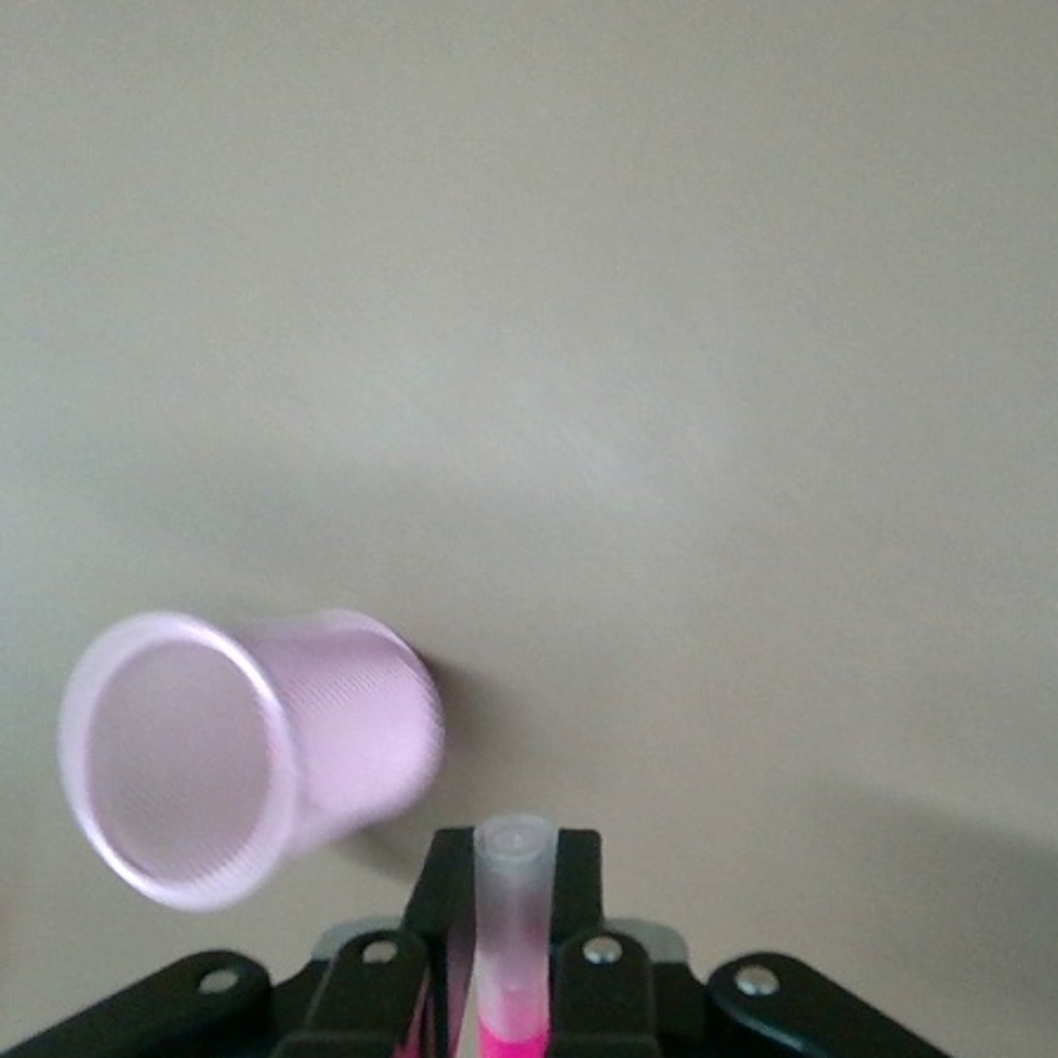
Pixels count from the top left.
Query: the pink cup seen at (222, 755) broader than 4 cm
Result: Yep
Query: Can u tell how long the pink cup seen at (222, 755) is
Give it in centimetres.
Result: 13.3 cm.
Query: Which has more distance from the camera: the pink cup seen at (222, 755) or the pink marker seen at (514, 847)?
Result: I think the pink cup.
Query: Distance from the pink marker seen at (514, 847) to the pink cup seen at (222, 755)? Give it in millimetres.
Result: Roughly 248 mm.
